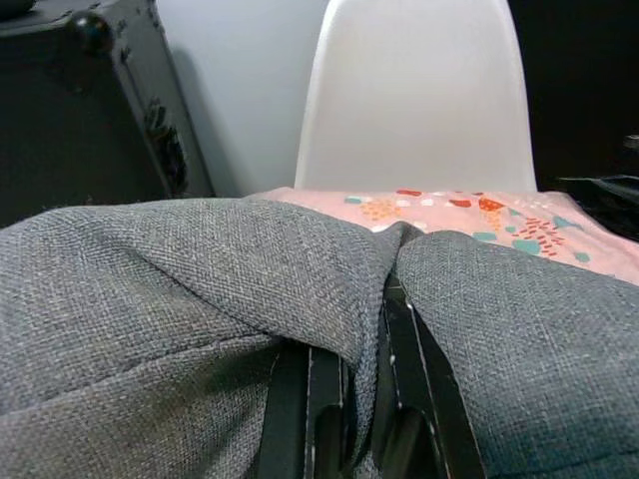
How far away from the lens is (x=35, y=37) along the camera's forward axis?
34.8 cm

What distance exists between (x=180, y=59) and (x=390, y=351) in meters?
0.751

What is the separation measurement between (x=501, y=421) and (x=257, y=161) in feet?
2.648

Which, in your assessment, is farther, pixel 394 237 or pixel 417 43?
pixel 417 43

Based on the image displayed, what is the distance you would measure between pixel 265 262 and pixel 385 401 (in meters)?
0.034

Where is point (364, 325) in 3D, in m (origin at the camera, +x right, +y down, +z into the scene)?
(0.008, 0.017, 0.081)

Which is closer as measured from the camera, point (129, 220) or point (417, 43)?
point (129, 220)

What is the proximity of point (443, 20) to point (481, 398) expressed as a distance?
58.7 cm

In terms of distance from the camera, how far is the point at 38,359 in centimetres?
6.1

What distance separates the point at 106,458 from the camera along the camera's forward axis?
0.062 meters

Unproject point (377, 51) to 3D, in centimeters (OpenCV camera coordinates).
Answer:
(7.6, -25.8, 55.8)

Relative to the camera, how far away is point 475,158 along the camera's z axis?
0.616 meters

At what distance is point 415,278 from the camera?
9.8cm

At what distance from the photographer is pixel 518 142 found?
23.67 inches

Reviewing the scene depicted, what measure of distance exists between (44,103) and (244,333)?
1.388 feet

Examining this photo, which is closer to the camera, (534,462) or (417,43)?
(534,462)

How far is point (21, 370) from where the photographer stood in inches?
2.37

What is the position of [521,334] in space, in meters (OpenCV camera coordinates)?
(0.037, 0.018, 0.076)

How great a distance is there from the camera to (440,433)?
6.3cm

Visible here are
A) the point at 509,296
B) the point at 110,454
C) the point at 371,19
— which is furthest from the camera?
the point at 371,19

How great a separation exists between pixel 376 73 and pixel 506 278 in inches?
21.13

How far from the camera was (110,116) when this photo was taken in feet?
1.333

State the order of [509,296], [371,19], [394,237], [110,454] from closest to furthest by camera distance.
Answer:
[110,454] → [509,296] → [394,237] → [371,19]
